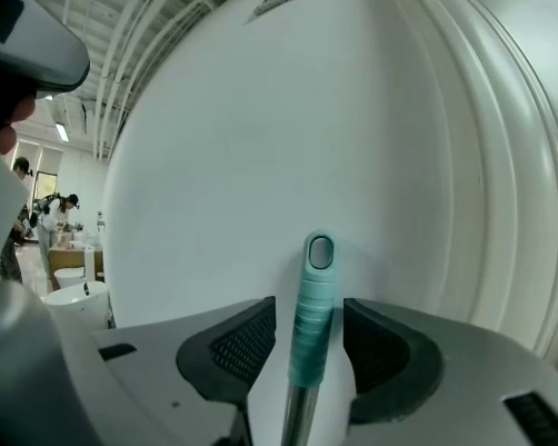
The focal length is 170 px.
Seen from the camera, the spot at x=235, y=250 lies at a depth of 15.5 centimetres.
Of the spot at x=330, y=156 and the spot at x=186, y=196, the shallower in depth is the spot at x=330, y=156.
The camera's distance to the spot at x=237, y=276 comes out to 15.0 centimetres.
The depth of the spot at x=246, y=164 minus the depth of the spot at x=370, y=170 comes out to 6.5 centimetres.
